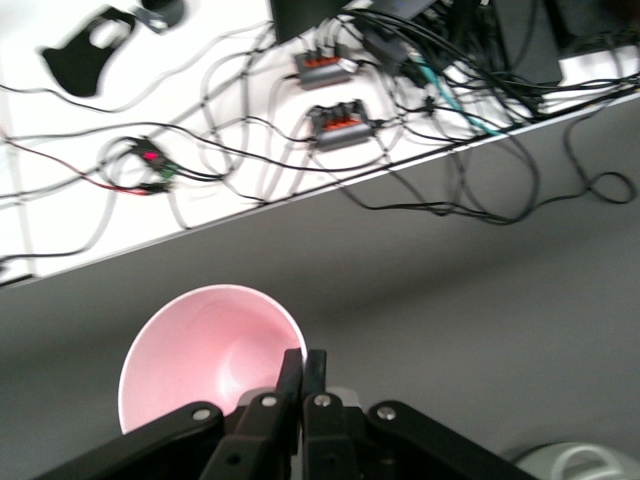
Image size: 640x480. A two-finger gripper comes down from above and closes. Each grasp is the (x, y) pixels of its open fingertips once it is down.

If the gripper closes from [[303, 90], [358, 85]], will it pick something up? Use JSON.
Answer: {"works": false, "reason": "slips"}

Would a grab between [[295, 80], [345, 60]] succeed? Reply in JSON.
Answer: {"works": true}

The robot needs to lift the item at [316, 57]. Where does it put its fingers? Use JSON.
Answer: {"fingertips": [[291, 62], [345, 60]]}

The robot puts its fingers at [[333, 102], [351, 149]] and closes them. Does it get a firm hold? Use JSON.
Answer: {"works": true}

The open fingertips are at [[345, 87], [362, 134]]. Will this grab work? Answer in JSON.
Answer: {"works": false, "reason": "finger_hits_object"}

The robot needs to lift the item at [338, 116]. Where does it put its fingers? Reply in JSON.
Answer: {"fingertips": [[335, 102], [348, 150]]}

